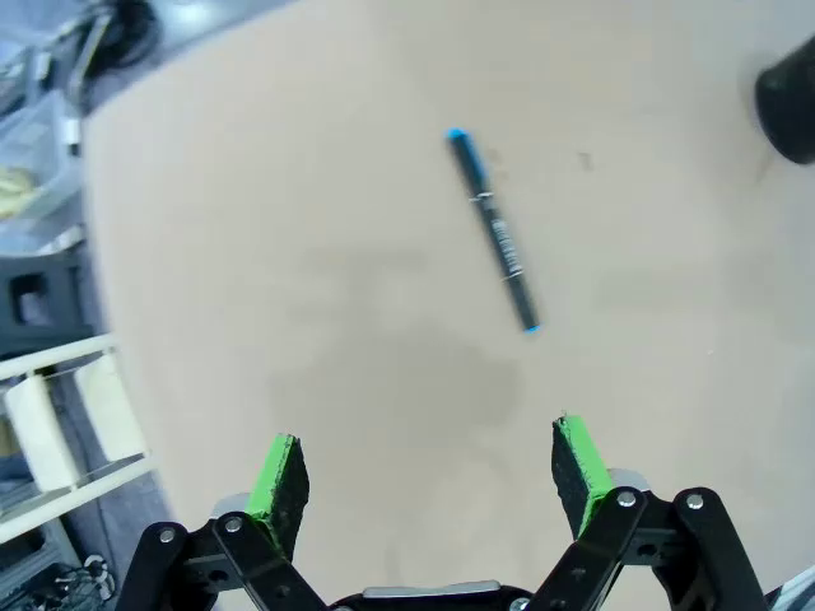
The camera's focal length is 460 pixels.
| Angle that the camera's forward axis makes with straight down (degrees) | 8 |
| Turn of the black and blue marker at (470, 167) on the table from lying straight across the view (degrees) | 69 |
